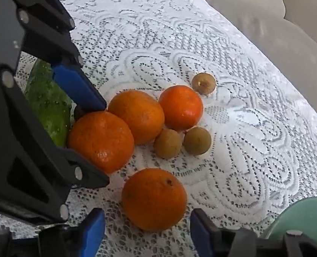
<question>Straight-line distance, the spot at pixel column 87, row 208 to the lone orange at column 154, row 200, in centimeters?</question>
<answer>Around 5 cm.</answer>
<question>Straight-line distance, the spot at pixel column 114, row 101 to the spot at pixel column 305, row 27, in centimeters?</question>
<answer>Around 119 cm.</answer>
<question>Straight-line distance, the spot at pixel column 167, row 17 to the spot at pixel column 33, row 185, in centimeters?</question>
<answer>Around 43 cm.</answer>
